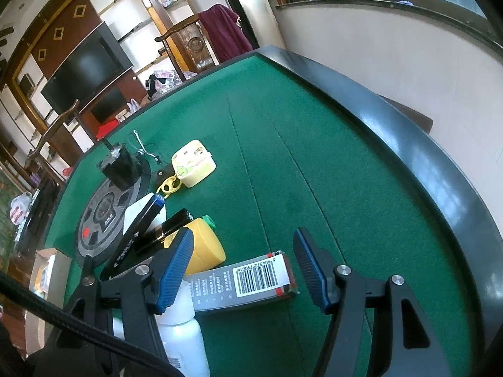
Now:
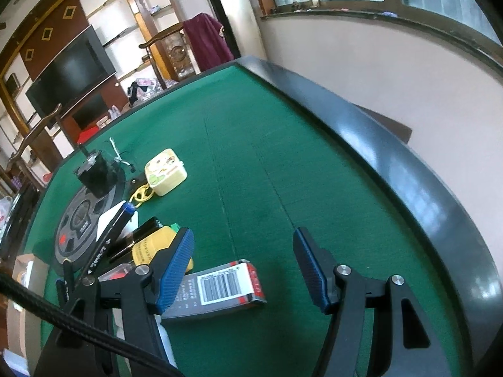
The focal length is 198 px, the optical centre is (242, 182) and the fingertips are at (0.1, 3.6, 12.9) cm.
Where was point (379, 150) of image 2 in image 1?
[403, 140]
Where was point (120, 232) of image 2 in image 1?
[149, 225]
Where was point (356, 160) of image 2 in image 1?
[383, 151]
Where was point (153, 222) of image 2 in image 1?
[183, 213]
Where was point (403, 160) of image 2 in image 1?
[425, 150]
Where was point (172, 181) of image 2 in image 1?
[201, 172]
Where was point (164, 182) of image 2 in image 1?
[193, 173]
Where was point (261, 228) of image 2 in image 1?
[293, 218]
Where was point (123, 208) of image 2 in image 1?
[153, 201]
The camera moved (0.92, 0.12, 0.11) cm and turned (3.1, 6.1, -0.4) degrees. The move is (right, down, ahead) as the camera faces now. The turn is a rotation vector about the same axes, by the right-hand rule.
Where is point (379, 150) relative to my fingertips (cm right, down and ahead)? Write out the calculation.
Match in image 1: (403, 140)
Lens distortion: too large to triangulate
Estimated depth ≈ 15.6 cm
Right of the camera ≈ 13.3 cm
Down from the camera ≈ -3.1 cm
Offset = (right, down, depth) - fingertips = (13.3, -3.1, 15.6) - (0.1, 3.6, 12.9) = (13.2, -6.7, 2.7) cm
Would closing now pinch that exact spot? no
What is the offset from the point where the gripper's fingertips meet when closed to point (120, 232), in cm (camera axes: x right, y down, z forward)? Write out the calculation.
Match in image 1: (149, 225)
Lens distortion: too large to triangulate
Estimated depth ≈ 15.7 cm
Right of the camera ≈ -11.5 cm
Down from the camera ≈ 4.8 cm
Offset = (right, down, depth) - fingertips = (-11.5, 4.8, 15.7) - (0.1, 3.6, 12.9) = (-11.6, 1.2, 2.8) cm
Would closing now pinch that exact spot? no
